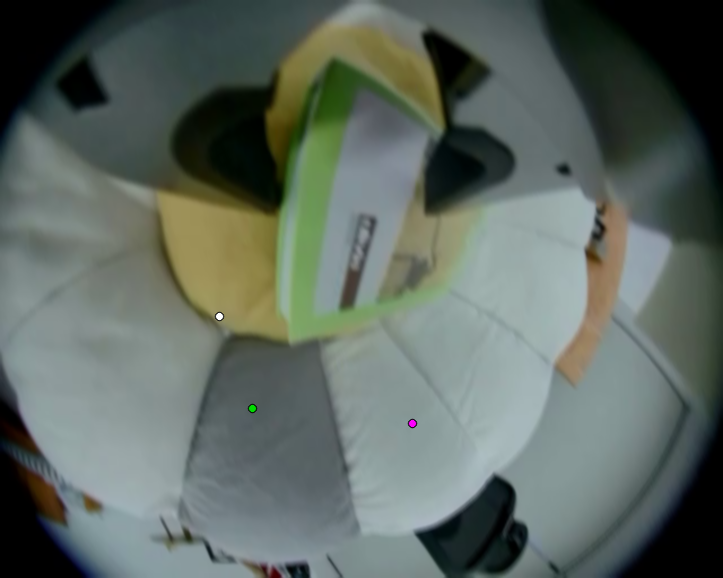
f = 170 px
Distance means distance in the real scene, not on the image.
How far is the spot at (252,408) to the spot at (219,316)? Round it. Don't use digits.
ten centimetres
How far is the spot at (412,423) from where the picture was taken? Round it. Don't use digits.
eighteen centimetres
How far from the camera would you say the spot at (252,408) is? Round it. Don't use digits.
fourteen centimetres
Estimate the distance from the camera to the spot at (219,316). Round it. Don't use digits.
fourteen centimetres
